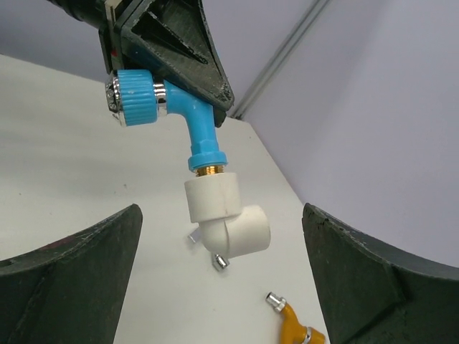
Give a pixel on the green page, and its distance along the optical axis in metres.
No green page in view
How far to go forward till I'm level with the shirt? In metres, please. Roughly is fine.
Shirt not visible
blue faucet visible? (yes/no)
Yes
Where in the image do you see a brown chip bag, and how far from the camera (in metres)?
Brown chip bag not visible
